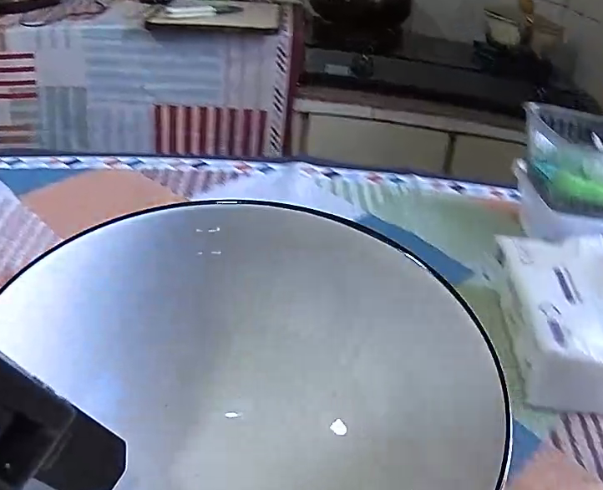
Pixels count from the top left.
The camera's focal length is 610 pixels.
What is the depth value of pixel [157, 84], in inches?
About 51.1 in.
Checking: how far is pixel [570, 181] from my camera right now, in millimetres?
Maybe 496 mm.
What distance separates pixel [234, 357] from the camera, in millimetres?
That's 153 mm.
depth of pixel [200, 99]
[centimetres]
Maybe 131.7 cm.
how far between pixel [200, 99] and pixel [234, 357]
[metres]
About 1.230 m.
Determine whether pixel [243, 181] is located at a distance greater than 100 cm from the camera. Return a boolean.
False
